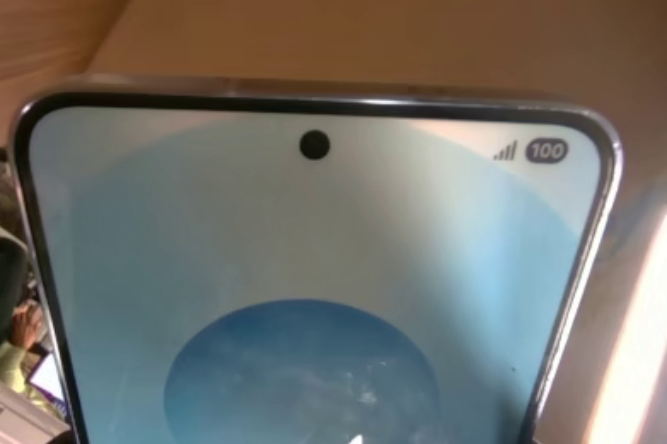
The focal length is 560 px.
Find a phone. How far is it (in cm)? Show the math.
Pixel: (316, 253)
Edges: (53, 329), (567, 329)
Size in pixels = 567 − 53 = 514 px
Real size ≈ 7.2 cm
Depth = focal length × real size ÷ size in pixels = 560 × 7.2 ÷ 514 = 7.8 cm
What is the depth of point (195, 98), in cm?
6.4
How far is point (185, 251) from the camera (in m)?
0.072
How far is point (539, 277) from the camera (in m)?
0.073
